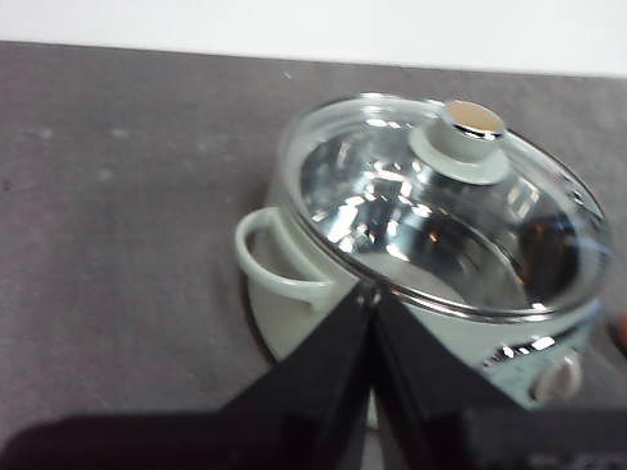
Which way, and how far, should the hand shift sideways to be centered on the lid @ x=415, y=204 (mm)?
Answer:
40 millimeters right or so.
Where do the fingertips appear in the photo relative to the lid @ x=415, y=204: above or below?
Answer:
The fingertips appear below the lid @ x=415, y=204 in the photo.
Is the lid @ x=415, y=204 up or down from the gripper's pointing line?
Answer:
You'd move down.
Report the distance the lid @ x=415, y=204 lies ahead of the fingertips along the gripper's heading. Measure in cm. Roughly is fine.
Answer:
I'd say 36 centimeters.
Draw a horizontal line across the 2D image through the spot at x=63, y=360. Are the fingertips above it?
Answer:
Yes.
